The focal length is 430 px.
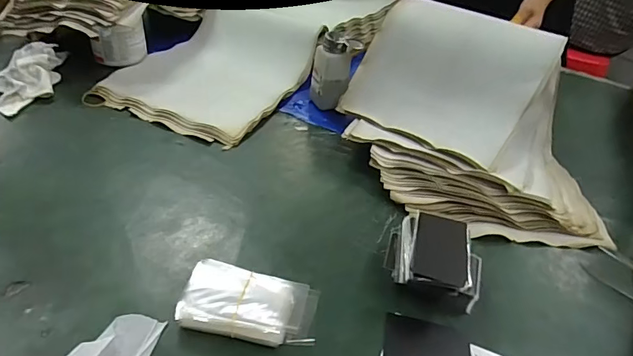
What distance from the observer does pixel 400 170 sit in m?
0.589

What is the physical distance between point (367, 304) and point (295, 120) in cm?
37.0

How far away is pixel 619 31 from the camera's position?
177.2 cm

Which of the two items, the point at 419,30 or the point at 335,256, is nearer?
the point at 335,256

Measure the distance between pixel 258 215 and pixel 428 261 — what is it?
207 mm

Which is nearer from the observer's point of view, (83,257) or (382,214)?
(83,257)

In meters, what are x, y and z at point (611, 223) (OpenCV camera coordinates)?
(0.422, 0.065, 0.611)

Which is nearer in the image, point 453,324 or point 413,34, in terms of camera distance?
point 453,324

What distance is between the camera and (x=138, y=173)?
572mm

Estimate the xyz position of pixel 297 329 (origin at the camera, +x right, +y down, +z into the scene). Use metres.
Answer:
(-0.018, 0.139, 0.392)

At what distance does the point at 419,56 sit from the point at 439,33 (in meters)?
0.043

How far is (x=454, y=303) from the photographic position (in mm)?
458

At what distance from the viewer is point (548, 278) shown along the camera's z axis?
49.2 centimetres

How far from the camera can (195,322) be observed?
15.42 inches

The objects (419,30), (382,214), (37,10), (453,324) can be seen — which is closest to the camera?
(453,324)

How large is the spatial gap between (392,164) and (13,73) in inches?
24.54

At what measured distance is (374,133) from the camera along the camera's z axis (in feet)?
2.106

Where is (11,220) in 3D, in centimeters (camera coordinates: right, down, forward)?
(-35.1, 4.9, 49.2)

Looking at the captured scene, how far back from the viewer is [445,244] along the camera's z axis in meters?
0.467

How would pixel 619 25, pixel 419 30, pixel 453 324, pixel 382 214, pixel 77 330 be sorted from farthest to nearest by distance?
pixel 619 25, pixel 419 30, pixel 382 214, pixel 453 324, pixel 77 330

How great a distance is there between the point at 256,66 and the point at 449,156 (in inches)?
16.49

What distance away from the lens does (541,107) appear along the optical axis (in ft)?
2.083
